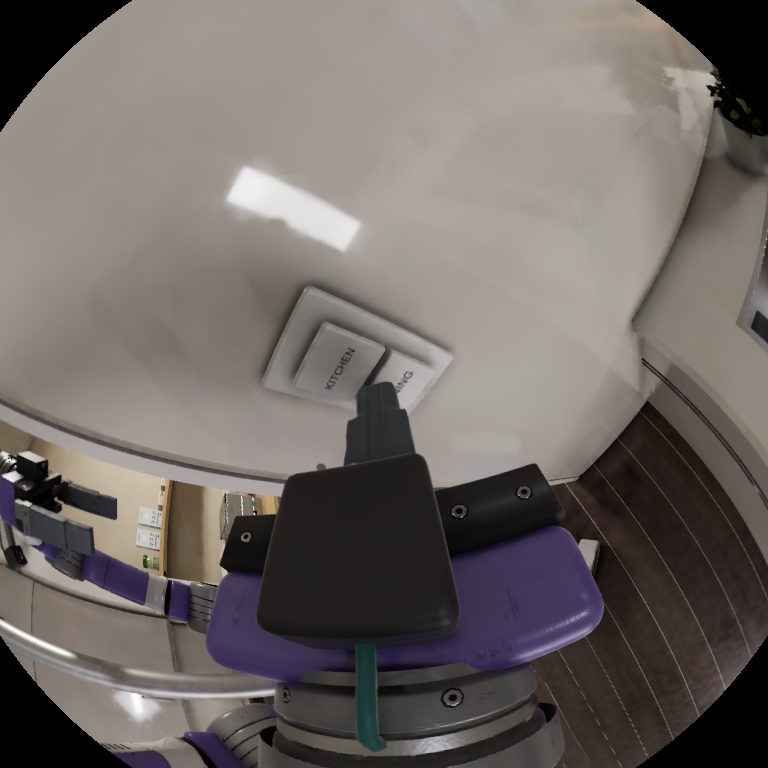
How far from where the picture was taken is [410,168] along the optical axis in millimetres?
115

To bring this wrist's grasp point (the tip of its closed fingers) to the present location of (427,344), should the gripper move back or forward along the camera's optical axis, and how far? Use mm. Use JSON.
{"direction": "forward", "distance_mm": 28}

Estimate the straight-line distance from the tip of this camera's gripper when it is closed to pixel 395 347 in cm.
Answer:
4.1

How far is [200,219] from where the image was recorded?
0.316 feet

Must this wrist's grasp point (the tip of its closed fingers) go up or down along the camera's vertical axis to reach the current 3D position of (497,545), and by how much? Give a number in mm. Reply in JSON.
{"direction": "down", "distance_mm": 25}

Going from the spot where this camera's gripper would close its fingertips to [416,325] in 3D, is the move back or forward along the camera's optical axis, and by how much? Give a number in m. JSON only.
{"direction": "forward", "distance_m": 0.024}

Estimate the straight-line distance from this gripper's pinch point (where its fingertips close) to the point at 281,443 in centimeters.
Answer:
10.0

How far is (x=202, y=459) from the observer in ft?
0.62

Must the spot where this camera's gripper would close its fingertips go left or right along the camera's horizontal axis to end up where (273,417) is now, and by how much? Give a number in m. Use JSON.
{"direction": "left", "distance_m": 0.078}

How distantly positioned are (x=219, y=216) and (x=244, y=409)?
125mm

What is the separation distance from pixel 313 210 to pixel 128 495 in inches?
80.73

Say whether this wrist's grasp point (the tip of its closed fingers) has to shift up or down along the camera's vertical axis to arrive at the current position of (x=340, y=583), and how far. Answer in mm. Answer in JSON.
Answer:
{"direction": "down", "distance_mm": 18}

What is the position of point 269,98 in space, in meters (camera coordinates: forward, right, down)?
(0.070, -0.053, -0.131)

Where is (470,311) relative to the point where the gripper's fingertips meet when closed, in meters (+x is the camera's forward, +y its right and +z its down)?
(0.032, 0.065, -0.064)

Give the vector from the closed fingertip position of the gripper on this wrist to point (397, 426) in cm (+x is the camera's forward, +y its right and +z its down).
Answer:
(-4.5, 0.8, 0.6)

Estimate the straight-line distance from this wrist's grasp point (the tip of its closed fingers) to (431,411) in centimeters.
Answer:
10.0

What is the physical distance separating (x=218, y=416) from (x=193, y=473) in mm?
76

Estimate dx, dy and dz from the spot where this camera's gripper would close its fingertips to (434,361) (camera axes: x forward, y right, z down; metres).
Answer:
(0.039, 0.038, -0.028)

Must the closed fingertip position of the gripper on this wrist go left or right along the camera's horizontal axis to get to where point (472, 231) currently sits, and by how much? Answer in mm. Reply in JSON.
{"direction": "right", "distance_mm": 58}

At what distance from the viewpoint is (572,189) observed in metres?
0.14
